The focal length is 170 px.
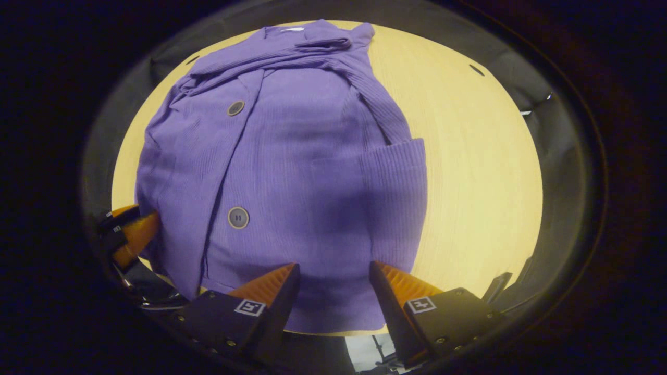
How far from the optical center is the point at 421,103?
158 mm

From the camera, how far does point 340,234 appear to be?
5.14 inches

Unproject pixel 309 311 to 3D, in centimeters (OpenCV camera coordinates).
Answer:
(-2.4, 13.2, 12.1)

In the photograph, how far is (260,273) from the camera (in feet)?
0.409

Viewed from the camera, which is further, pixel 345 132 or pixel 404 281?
pixel 345 132

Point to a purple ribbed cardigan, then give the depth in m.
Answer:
[292,171], 0.133 m

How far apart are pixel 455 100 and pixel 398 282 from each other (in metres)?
0.270

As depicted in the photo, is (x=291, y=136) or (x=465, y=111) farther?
(x=465, y=111)

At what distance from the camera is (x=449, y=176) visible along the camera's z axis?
0.146m

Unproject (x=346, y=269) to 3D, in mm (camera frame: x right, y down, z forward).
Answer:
(10, 75, 128)

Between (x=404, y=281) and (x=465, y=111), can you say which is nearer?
(x=404, y=281)

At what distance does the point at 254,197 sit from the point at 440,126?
216 mm

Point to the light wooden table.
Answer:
(480, 171)

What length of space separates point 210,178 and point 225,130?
0.190 ft

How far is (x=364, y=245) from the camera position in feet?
0.430

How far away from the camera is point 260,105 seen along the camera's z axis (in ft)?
0.459

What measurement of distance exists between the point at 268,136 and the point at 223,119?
0.224 feet

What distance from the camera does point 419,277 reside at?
13.2cm

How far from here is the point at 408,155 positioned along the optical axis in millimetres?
117
